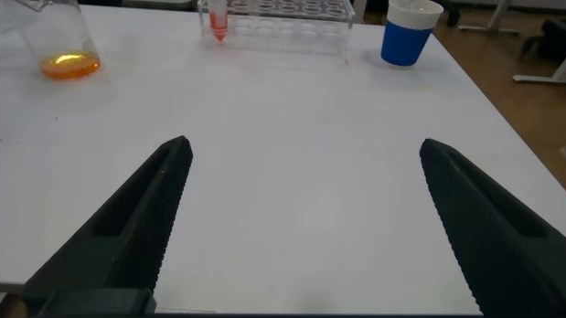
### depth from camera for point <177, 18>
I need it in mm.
593 millimeters.

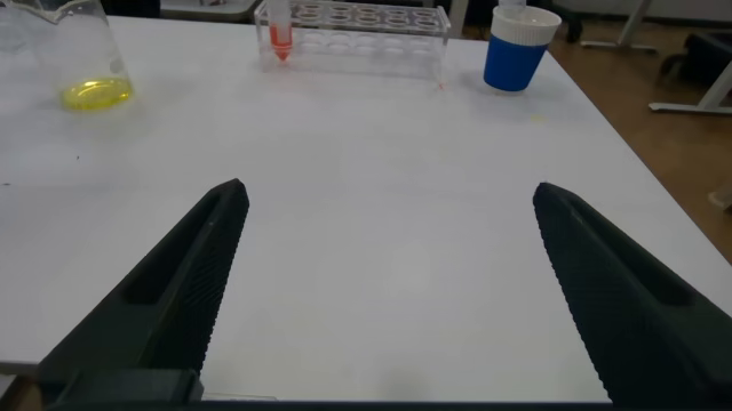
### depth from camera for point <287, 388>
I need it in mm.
216 millimeters.

